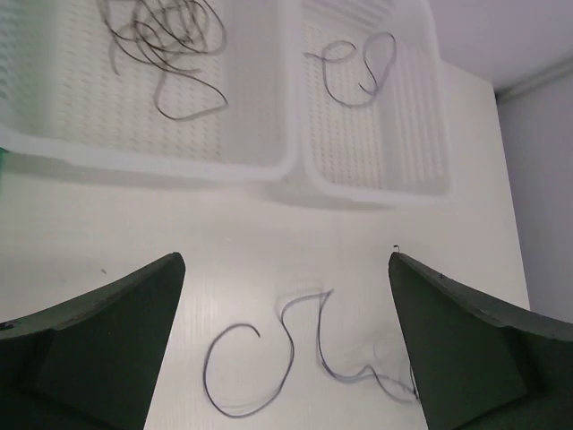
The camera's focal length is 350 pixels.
Prompt: Guess how far the surface at x=489, y=388 is from the lens. I need it in cm. Just the number.
Response: 7.4

Prompt: The surface at x=116, y=363 and the surface at x=264, y=285: which one is nearer to the camera?
Response: surface at x=116, y=363

Prompt: I want to know how far the surface at x=113, y=230 is from the camera. I need it in cm. Just the number.
Response: 36.5

Prompt: How far away does the surface at x=130, y=288 sit from the point where this was shot (cm)? Just the number.
Response: 10.3

Prompt: Could you tell me how far apart the surface at x=130, y=288 and the surface at x=141, y=404 really are (cm)? Just the number.
Response: 3.8

Prompt: Is the surface at x=141, y=404 farther from the camera than the surface at x=354, y=191, or is it the other way around?
Response: surface at x=354, y=191

Prompt: What's the spatial distance between the surface at x=264, y=285 and the surface at x=116, y=363 (cm)? Just the number.
Response: 34.4

Prompt: The surface at x=354, y=191 from the surface at x=113, y=230, distance (cm)? Just the number.
Response: 26.2

